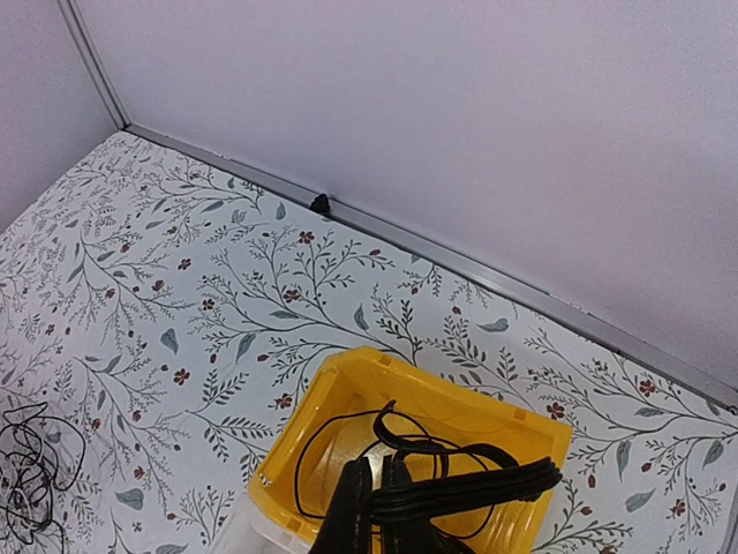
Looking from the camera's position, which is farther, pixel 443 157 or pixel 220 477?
pixel 443 157

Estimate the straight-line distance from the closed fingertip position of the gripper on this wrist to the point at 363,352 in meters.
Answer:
0.15

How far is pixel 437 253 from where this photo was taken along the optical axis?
15.66 inches

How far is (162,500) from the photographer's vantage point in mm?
260

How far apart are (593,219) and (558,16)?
156 mm

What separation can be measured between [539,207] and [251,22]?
0.33 m

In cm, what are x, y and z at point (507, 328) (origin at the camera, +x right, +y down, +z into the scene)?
(12.0, 4.7, 32.8)

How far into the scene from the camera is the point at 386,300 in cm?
36.0

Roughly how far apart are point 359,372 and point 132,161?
0.59 m

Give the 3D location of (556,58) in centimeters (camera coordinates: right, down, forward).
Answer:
(11.6, -13.6, 20.2)

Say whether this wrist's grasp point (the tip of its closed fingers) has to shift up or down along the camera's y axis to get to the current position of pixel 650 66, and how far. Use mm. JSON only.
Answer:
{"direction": "up", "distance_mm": 173}

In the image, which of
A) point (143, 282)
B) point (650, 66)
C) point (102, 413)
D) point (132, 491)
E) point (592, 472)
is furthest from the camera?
point (143, 282)

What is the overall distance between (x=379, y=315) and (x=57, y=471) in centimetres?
36.8

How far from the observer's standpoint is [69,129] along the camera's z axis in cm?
63.4

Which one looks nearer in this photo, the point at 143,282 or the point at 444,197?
the point at 444,197

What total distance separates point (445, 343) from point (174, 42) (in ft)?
1.65

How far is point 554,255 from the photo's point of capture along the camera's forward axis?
1.064 feet

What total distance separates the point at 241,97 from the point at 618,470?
54.7 centimetres

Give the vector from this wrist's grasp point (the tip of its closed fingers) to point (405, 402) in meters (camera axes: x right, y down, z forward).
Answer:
(0.022, 0.034, 0.164)

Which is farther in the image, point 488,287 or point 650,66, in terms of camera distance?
point 488,287

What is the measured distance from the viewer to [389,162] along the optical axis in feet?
1.22

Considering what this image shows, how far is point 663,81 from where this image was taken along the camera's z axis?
16.7cm

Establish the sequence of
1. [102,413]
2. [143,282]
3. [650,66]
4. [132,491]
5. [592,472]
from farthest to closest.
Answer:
[143,282], [102,413], [132,491], [592,472], [650,66]

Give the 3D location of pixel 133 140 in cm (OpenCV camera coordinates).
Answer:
(-46.3, -26.1, 64.0)

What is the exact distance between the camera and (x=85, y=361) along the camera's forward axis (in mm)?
349

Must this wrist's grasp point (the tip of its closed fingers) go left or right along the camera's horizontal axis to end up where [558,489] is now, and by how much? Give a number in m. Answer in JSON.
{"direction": "right", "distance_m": 0.139}

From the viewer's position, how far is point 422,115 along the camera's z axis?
306mm
